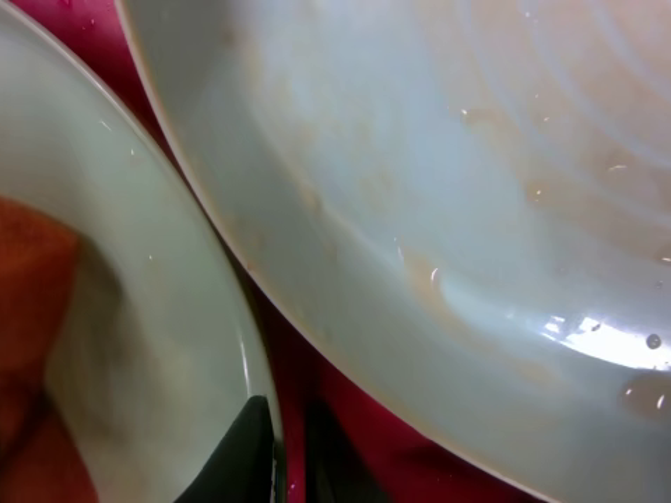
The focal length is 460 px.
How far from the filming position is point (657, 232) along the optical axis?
0.254 ft

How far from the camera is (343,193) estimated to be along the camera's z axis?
0.272 ft

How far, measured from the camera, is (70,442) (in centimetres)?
11.5

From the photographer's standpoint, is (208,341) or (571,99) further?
(208,341)

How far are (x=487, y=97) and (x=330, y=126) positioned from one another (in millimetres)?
26

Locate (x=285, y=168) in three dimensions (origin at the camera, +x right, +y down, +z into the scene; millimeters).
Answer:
(-9, -15, 82)

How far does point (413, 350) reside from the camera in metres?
0.08

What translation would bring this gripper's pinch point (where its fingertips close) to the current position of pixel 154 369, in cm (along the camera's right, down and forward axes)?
(-3.3, -0.6, 1.0)

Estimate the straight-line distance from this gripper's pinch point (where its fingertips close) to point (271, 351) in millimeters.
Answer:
14

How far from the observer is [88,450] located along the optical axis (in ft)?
0.38

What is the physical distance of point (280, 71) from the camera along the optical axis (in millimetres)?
78

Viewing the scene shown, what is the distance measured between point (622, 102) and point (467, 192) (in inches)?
0.99

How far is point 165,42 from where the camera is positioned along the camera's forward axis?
0.246 ft

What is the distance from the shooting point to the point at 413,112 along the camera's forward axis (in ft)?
0.26

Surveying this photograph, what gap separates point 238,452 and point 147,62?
6.6cm

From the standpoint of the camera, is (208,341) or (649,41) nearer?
(649,41)

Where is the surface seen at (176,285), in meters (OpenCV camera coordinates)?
(-0.035, 0.007, 0.096)

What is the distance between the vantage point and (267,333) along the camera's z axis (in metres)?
0.10

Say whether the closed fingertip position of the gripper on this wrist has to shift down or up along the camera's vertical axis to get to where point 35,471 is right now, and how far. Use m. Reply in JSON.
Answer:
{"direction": "down", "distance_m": 0.022}

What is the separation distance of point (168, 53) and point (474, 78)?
51 mm

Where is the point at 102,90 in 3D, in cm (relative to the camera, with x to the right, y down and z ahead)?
(-4.6, -3.2, 8.5)

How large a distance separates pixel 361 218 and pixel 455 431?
40mm

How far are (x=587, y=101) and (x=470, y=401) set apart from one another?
0.05m

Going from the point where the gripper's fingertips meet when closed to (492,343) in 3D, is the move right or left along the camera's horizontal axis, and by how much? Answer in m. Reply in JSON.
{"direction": "right", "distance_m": 0.039}
